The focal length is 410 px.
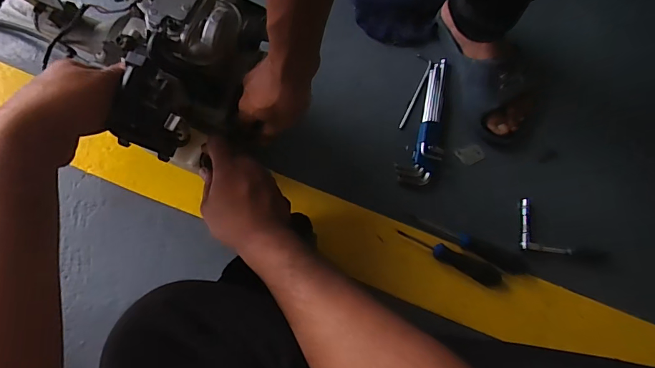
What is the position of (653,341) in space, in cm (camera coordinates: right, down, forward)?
(44.1, 21.2, 55.9)

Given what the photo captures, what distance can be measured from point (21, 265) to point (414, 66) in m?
0.60

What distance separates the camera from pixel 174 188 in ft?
1.95

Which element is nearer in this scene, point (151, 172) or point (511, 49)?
point (151, 172)

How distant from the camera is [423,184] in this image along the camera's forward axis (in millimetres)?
617

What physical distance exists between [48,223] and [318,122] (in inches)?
14.93

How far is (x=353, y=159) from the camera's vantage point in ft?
2.03

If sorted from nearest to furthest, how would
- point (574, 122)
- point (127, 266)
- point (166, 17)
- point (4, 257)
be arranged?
1. point (4, 257)
2. point (166, 17)
3. point (127, 266)
4. point (574, 122)

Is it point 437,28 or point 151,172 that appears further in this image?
point 437,28

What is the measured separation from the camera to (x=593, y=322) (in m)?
0.61

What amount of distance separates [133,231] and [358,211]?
0.32 metres

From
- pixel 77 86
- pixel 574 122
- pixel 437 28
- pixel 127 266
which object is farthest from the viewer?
pixel 437 28

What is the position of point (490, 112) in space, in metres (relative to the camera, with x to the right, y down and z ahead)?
(0.253, -0.111, 0.641)

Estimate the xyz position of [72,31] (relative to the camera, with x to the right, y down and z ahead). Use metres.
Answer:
(-0.324, -0.194, 0.526)

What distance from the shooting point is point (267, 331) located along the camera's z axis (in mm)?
359

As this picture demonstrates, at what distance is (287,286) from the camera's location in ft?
1.20

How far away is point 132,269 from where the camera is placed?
557 millimetres

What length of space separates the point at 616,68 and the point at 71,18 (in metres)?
0.72

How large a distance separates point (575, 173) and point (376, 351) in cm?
50.4

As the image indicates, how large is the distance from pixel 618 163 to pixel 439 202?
23.3cm

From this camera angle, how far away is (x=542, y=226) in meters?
0.76

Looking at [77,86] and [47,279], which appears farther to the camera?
[77,86]

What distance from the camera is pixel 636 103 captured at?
508 mm
